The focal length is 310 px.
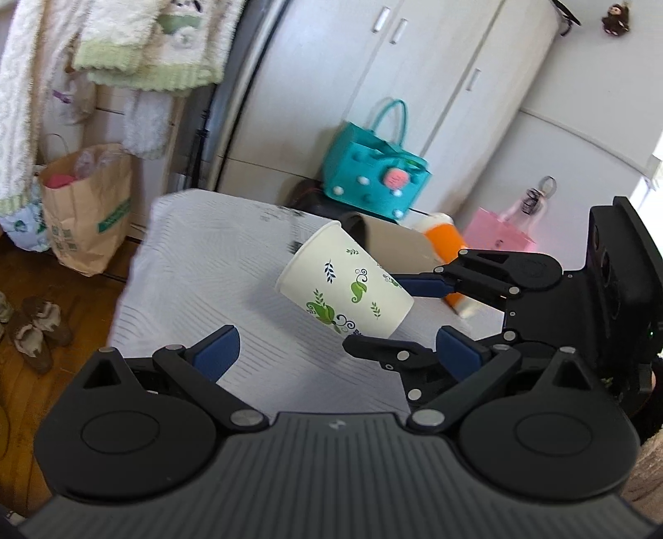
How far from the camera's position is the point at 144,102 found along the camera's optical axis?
2.232 feet

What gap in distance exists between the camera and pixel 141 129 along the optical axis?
72.8cm

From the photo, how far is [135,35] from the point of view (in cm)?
29.7

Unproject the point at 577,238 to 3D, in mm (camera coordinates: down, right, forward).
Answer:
(-58, 816, 806)

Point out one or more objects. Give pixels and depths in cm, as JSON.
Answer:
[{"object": "small table", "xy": [199, 248], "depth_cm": 27.6}, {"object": "brown cardboard tube", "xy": [393, 236], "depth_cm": 31.0}, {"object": "teal bag", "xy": [373, 174], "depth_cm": 88.0}, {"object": "orange-and-white cup", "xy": [447, 244], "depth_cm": 40.3}, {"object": "paper bag", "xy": [87, 207], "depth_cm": 62.7}]

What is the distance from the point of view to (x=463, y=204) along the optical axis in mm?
1350

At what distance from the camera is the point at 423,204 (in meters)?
1.279

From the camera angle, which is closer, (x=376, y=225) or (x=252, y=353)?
(x=252, y=353)

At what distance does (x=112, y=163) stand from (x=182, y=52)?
0.440 m

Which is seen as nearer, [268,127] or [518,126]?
[268,127]

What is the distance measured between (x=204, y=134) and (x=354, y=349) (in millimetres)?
1124

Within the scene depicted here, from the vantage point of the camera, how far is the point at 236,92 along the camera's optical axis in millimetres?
792

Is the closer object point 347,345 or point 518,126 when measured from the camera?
point 347,345

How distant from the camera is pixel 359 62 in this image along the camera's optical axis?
2.729 ft

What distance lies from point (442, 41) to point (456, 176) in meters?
0.586

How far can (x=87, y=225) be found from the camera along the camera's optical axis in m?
0.645

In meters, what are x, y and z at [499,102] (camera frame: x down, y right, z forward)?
(-0.635, 0.680, 1.035)

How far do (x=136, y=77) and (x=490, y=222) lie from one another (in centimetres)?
119.4
